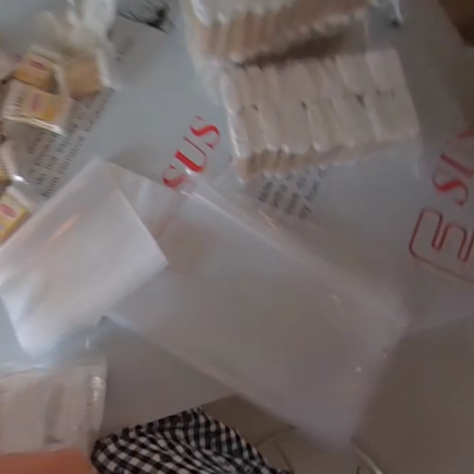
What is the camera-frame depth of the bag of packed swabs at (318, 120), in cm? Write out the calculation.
Edges: (227, 127), (410, 93)
Actual size parallel to the image plane ≈ 22.9 cm
Size in pixels = √((410 - 227)² + (127 - 93)²) = 186 px
Focal length ≈ 360 px
Distance = focal length · actual size / size in pixels = 360 · 22.9 / 186 = 44.3 cm
